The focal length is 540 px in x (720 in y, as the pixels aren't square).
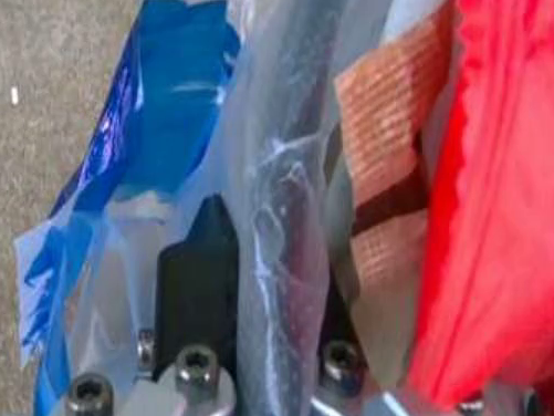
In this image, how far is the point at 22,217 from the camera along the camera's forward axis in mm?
359

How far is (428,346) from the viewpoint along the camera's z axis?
3.55 inches

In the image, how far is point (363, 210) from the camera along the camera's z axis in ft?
0.361

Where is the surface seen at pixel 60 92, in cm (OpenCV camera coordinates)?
(-17.1, -6.9, 40.6)

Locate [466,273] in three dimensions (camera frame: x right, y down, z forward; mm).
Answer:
(27, 7, 85)

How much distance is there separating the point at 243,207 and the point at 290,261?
1.5 cm

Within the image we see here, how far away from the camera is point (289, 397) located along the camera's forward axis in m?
0.103

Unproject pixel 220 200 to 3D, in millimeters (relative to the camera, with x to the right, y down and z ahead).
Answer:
(-14, -1, 133)

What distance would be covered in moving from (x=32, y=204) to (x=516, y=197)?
349 millimetres

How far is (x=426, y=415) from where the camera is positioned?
0.087 m

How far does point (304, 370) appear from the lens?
0.105m

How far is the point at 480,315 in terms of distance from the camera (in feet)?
0.287

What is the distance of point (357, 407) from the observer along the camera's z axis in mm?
101

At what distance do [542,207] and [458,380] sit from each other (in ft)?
0.076

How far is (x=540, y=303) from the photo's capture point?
0.089 m
